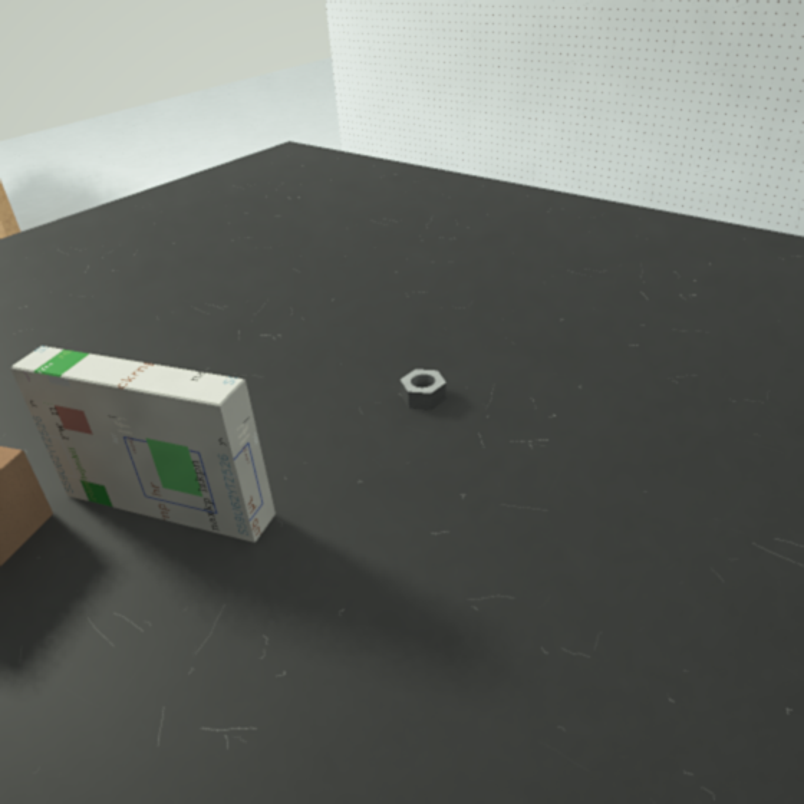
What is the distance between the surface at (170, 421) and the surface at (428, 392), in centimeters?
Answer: 16.9
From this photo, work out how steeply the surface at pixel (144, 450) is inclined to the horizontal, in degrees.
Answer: 90
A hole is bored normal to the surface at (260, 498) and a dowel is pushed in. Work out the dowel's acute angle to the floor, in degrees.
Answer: 0
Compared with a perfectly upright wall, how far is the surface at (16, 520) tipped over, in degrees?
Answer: 0
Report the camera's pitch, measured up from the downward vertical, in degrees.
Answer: 55
